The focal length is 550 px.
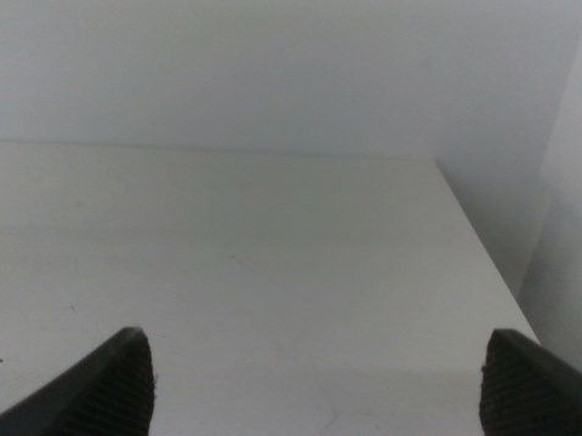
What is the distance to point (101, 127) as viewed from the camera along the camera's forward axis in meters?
0.657

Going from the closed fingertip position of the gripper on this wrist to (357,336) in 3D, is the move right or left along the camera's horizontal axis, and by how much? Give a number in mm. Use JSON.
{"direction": "right", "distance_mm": 42}

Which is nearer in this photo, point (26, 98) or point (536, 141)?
point (26, 98)

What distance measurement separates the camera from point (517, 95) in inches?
26.07

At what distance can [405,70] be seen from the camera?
0.641 m

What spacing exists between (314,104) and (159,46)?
18.9cm

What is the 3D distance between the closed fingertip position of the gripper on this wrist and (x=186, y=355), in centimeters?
27.1

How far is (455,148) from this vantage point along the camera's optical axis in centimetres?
69.2

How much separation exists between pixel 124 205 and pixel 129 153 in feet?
0.411

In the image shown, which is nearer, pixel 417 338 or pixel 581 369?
pixel 417 338

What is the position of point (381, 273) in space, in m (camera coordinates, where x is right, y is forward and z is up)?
(0.077, 0.471, -0.047)

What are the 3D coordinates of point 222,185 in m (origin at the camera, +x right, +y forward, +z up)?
(-0.074, 0.589, 0.035)

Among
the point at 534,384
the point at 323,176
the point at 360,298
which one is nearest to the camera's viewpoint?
the point at 534,384

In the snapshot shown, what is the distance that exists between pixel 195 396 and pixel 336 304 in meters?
0.137

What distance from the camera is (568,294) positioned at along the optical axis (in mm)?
662

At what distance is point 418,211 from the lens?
57.0 cm

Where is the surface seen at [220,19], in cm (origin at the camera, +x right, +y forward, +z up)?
(-7.8, 60.4, 21.8)

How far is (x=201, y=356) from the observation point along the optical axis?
1.220 feet

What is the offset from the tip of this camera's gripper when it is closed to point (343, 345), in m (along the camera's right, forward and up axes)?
(0.032, 0.273, -0.059)

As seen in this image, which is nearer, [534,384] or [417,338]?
[534,384]

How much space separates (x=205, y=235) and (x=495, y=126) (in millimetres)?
397

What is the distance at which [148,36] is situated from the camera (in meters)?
0.609

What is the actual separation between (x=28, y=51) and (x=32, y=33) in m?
0.021

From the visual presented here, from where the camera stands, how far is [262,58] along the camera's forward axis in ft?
2.056

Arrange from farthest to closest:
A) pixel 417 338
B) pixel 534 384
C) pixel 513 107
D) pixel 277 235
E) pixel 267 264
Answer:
pixel 513 107
pixel 277 235
pixel 267 264
pixel 417 338
pixel 534 384

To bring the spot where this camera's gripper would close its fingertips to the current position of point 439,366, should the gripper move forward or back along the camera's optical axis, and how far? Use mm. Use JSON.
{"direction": "forward", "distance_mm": 261}

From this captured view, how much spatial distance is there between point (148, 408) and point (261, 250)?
0.375 meters
